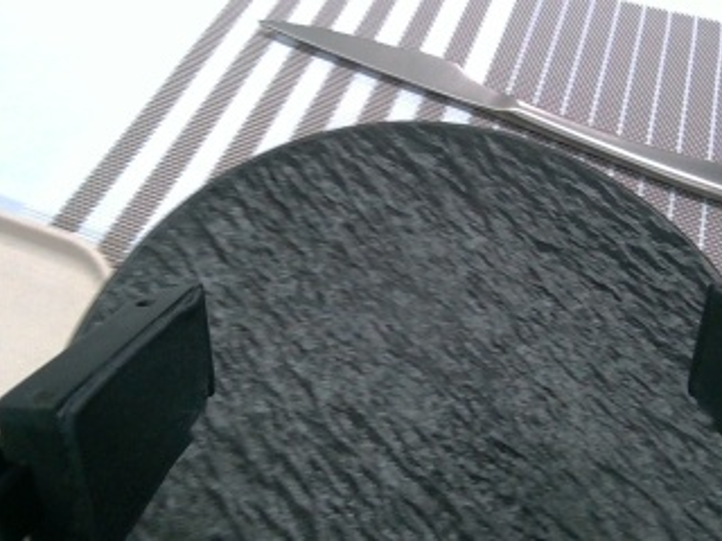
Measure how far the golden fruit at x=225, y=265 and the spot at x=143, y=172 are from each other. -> golden fruit not visible
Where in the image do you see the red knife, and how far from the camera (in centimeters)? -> no red knife in this image
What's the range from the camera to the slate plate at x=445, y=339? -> around 15.5 centimetres
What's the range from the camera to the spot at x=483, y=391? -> around 14.8 centimetres
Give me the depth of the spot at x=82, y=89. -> around 22.9 centimetres
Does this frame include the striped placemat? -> yes
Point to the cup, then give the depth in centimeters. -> cup not found
